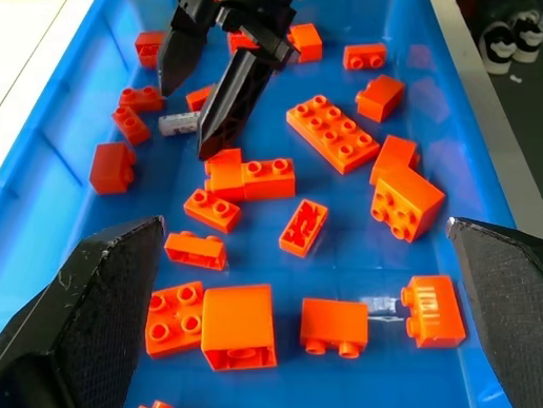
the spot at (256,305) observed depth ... 18 cm.
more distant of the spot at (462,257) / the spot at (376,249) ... The spot at (376,249).
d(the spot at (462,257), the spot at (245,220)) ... 15 cm.
